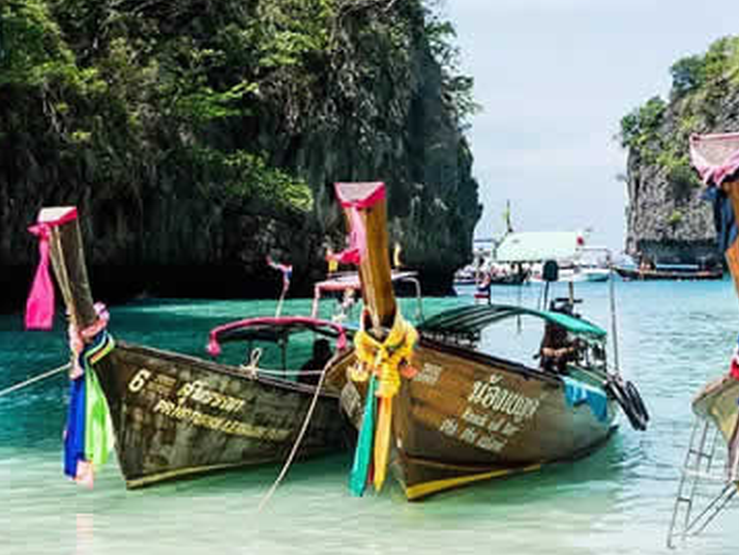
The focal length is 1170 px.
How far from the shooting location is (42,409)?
14.9m

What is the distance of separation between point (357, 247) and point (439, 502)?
2.52m

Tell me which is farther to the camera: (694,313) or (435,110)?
(435,110)

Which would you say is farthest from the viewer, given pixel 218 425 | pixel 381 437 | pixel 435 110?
pixel 435 110

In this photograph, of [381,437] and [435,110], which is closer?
[381,437]

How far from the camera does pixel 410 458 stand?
877 cm

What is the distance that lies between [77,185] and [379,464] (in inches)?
848

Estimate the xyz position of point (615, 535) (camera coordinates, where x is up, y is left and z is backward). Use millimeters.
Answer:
(-1769, -1688, -8011)

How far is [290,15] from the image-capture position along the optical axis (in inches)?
1355

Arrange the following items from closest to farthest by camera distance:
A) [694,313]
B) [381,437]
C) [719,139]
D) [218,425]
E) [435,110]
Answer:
[719,139] → [381,437] → [218,425] → [694,313] → [435,110]

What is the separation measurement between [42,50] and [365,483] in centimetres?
1881

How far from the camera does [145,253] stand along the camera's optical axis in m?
33.2

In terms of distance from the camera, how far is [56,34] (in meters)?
25.4

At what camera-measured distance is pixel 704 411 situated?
749cm

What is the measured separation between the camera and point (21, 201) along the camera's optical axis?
2768cm

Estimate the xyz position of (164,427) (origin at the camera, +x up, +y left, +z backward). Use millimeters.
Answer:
(-1162, 1576, -9537)

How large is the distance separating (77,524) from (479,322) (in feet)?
14.8

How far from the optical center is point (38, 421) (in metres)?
13.8

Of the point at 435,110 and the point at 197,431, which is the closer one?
the point at 197,431

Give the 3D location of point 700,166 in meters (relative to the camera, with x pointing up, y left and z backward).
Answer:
(0.51, -1.52, -5.24)

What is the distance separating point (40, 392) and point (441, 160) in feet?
115

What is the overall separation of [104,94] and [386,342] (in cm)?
1979

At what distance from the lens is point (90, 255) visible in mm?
31628
